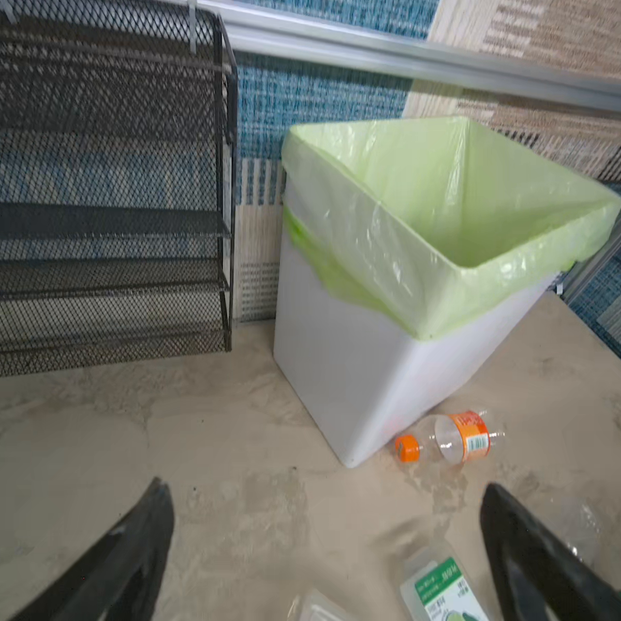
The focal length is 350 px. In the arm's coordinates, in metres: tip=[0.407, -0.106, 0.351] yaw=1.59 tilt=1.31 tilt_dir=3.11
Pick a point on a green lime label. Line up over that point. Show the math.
Green lime label: pixel (437, 580)
Spot straight below the gripper: below the image
Error right in the image ≈ 0.165 m
Error up in the image ≈ 0.044 m
Image right, in the arm's axes = (cos(yaw), sin(yaw)) = (cos(1.59), sin(1.59)) = (-0.019, 1.000)
Image up, in the arm's axes = (-sin(yaw), cos(yaw)) = (-1.000, -0.019)
Move = error right × image right + error up × image up = 0.165 × (-0.019, 1.000) + 0.044 × (-1.000, -0.019) = (-0.047, 0.164) m
Goal = tip + move = (0.407, -0.106) + (-0.047, 0.164) = (0.360, 0.058) m
Length of the move = √((-0.047)² + 0.164²) = 0.171 m
Lined up to begin with (within 0.02 m)? 0.171 ≥ 0.02, so no
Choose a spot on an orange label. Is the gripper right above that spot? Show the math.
Orange label: pixel (468, 421)
Spot straight below the gripper: below the image
Error right in the image ≈ 0.239 m
Error up in the image ≈ 0.197 m
Image right, in the arm's axes = (cos(yaw), sin(yaw)) = (cos(1.59), sin(1.59)) = (-0.019, 1.000)
Image up, in the arm's axes = (-sin(yaw), cos(yaw)) = (-1.000, -0.019)
Move = error right × image right + error up × image up = 0.239 × (-0.019, 1.000) + 0.197 × (-1.000, -0.019) = (-0.202, 0.235) m
Goal = tip + move = (0.407, -0.106) + (-0.202, 0.235) = (0.205, 0.129) m
Length of the move = √((-0.202)² + 0.235²) = 0.310 m
Lined up (within 0.02 m)? 0.310 ≥ 0.02, so no
